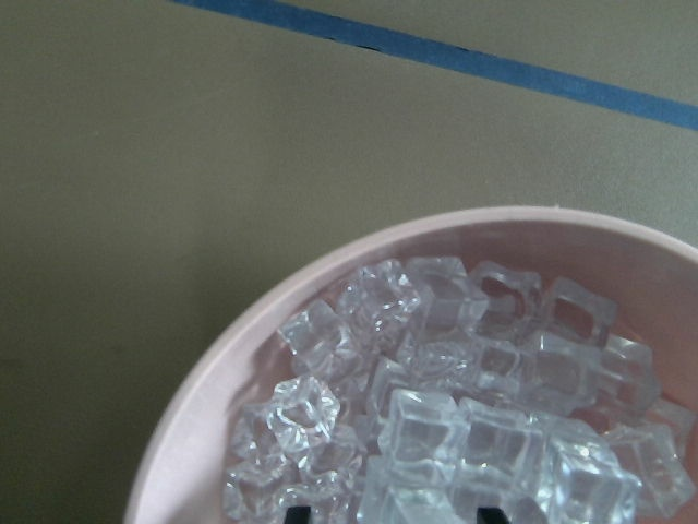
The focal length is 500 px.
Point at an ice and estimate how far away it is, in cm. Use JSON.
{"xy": [303, 412], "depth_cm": 17.3}
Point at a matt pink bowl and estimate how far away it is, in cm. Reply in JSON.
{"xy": [628, 262], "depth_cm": 14.5}
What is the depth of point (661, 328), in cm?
17.0
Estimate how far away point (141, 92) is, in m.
0.213
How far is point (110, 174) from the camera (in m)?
0.216
